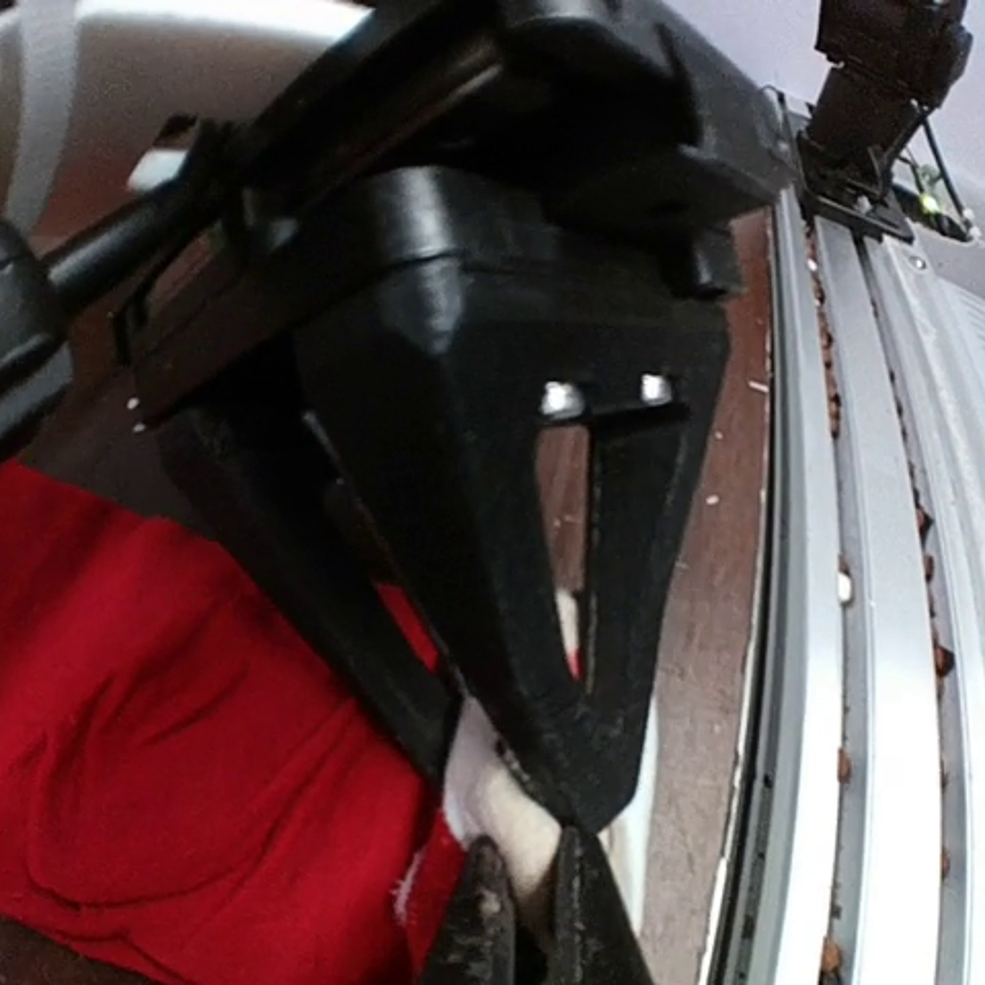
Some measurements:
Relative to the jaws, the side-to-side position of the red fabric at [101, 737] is 75 millimeters left.
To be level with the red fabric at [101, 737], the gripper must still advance 10 millimeters.
